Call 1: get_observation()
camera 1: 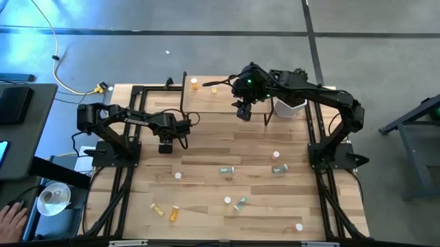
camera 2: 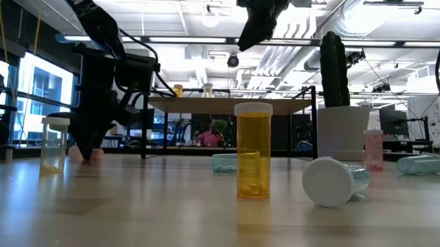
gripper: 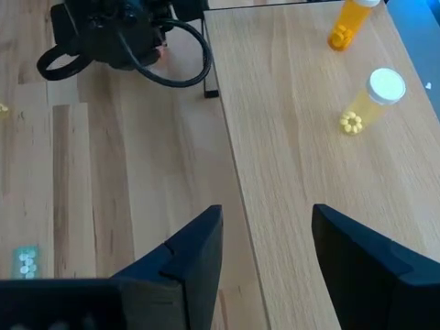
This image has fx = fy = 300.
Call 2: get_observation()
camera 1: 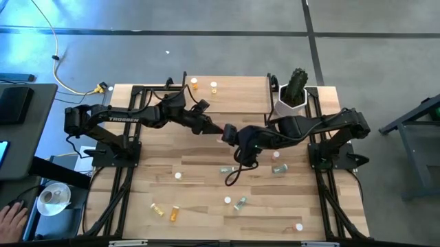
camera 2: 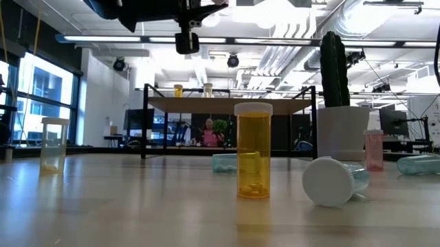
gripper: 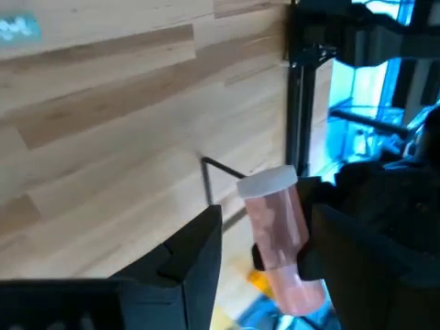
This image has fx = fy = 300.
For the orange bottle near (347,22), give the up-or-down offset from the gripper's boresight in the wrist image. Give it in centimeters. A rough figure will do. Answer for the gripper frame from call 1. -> 8 centimetres up
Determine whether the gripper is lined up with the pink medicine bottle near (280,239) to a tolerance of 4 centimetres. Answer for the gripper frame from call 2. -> Yes
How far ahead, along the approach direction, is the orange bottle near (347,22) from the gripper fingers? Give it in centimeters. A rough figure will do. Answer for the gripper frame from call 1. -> 20 centimetres
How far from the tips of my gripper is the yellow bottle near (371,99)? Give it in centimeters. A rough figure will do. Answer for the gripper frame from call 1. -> 15 centimetres
